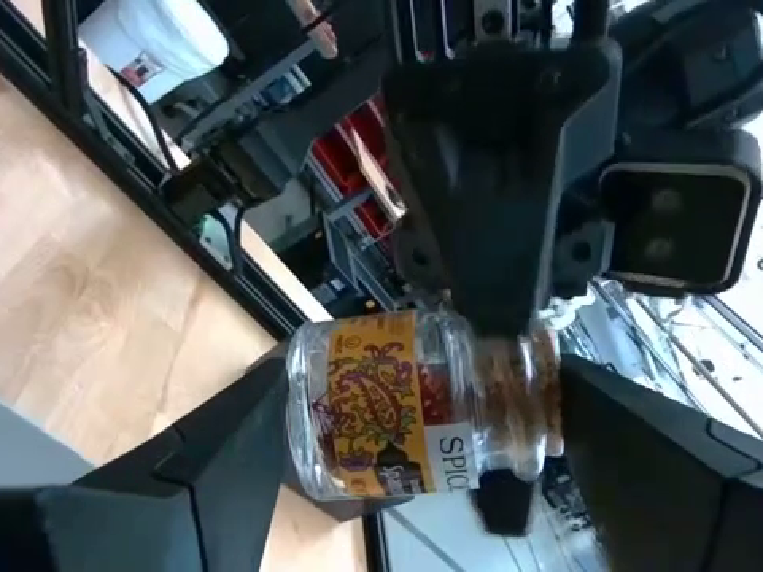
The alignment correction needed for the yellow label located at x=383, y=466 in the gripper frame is 7 millimetres left and 13 millimetres down.
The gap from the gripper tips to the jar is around 11 millimetres.
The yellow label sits 102 millimetres from the camera.
